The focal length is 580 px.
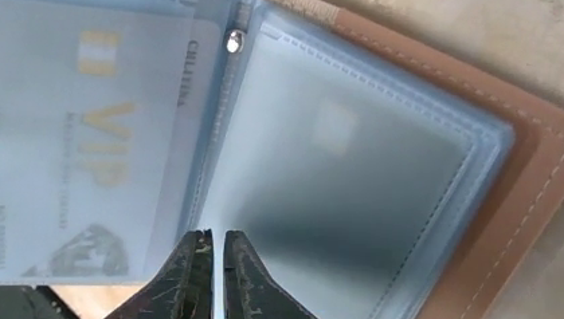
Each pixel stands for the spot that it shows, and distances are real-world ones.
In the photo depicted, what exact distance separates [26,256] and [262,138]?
0.076 meters

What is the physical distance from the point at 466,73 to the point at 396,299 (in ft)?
0.167

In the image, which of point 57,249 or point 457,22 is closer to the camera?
point 457,22

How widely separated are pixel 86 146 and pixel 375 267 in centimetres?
7.5

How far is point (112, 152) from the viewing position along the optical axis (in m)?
0.145

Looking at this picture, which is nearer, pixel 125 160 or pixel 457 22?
pixel 457 22

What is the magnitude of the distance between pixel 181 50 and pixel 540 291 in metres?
0.094

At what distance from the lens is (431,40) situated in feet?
0.428

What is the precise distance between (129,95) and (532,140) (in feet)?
0.287

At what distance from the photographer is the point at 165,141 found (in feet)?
0.483

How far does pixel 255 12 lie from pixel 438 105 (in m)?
0.048

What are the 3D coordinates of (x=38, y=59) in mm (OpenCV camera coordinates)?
(-55, -22, 126)

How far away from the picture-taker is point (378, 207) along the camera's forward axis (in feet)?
0.419

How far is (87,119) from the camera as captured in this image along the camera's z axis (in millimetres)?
138

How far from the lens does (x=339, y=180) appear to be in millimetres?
132

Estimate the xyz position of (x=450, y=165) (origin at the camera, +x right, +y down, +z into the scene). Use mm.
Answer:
(32, 1, 116)

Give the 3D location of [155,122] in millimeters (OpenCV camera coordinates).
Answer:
(-32, -9, 143)

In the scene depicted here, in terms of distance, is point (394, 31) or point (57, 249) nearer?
point (394, 31)

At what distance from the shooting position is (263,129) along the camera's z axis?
5.55 inches

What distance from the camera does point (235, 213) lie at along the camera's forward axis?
0.504 ft

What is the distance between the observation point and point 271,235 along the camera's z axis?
0.486ft
